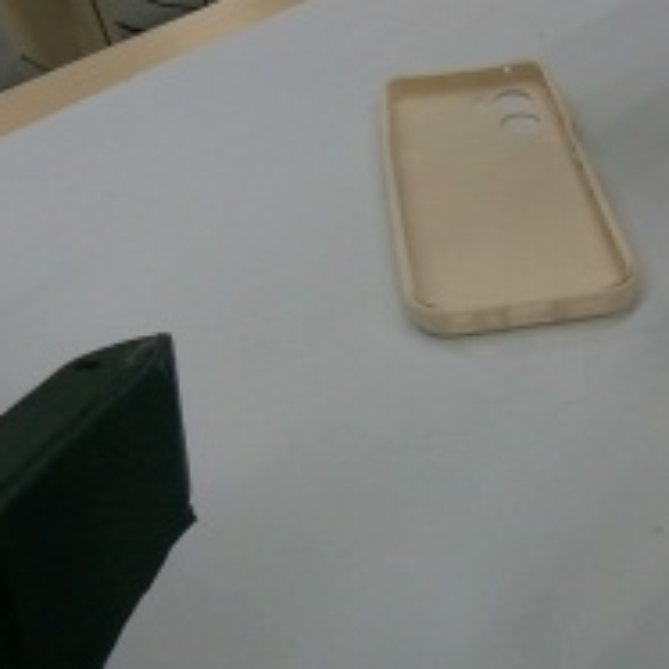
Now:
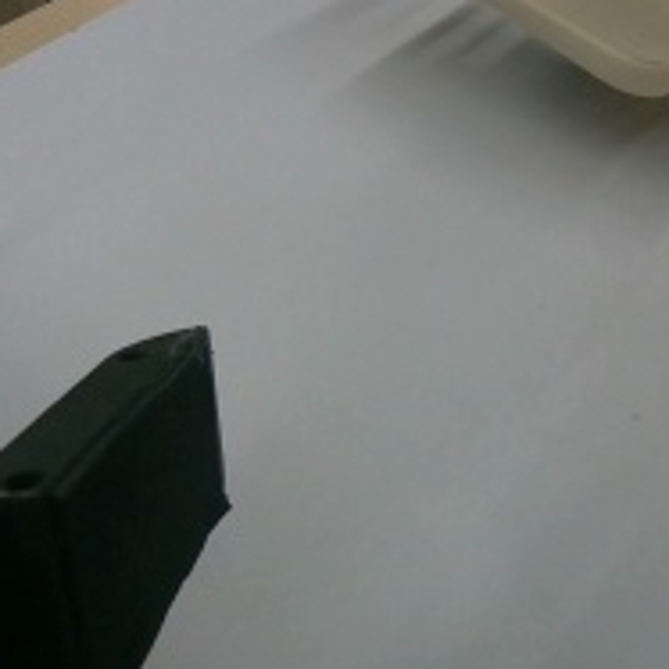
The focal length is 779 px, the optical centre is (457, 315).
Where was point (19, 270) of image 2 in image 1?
[49, 320]
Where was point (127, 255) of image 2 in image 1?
[155, 314]
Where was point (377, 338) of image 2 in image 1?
[397, 421]
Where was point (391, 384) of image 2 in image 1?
[407, 472]
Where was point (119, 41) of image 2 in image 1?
[169, 95]
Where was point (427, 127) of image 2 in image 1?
[463, 205]
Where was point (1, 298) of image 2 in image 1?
[28, 348]
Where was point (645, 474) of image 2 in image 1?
[662, 593]
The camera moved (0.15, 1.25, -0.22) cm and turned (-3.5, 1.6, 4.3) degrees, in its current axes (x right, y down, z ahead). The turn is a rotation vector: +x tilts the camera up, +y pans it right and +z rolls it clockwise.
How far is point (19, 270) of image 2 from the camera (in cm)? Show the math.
Match in image 1: (49, 320)
Lens distortion: small
Corrected for the turn = (49, 320) rotated by (3.5, -1.6, -4.3) degrees = (21, 304)
Shift in y = 304 - 270 = 34 px
Pixels from centre = 304 - 315 = -11 px
Depth = (focal length · move down - pixels from centre · move ahead) / shift = (779 · 1.25 - (-11) · (-0.22)) / 34 = (973.75 - 2.42) / 34 = 971.33 / 34 = 28.6 cm
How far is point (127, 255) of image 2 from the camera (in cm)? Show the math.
Match in image 1: (155, 314)
Lens distortion: small
Corrected for the turn = (155, 314) rotated by (3.5, -1.6, -4.3) degrees = (128, 290)
Shift in y = 290 - 255 = 35 px
Pixels from centre = 290 - 315 = -25 px
Depth = (focal length · move down - pixels from centre · move ahead) / shift = (779 · 1.25 - (-25) · (-0.22)) / 35 = (973.75 - 5.5) / 35 = 968.25 / 35 = 27.7 cm
